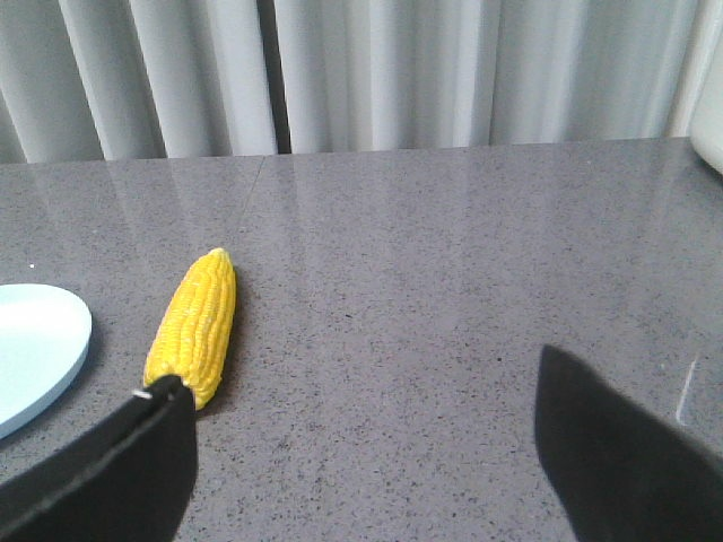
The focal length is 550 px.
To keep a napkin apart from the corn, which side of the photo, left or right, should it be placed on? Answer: right
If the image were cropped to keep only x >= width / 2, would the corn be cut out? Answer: yes
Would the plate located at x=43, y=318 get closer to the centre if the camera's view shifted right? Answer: no
